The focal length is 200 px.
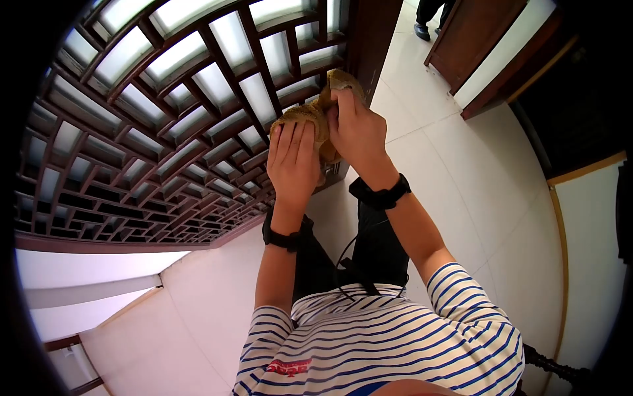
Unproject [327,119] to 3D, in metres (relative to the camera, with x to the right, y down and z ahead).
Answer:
(0.006, -0.137, 0.279)

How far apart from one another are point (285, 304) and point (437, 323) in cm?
26.6

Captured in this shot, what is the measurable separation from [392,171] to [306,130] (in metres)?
0.142

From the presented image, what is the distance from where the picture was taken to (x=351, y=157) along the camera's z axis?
28.6cm

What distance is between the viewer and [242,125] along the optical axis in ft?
0.810

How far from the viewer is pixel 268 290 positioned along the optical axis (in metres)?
0.344

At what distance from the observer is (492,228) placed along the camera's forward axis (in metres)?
0.828

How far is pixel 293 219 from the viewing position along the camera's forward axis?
0.337 meters

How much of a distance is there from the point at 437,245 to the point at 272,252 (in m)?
0.299

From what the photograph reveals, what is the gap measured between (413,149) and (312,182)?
0.789 meters

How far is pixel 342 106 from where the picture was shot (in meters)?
0.234

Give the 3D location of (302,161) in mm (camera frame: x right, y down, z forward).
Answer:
(-30, -72, 284)

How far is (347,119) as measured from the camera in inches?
9.62

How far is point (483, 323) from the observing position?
0.545 ft

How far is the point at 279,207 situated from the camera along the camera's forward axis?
333 mm

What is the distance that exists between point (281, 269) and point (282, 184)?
5.95 inches

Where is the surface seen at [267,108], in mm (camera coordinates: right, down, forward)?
(-85, -157, 271)

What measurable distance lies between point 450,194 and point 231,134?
96.8 centimetres
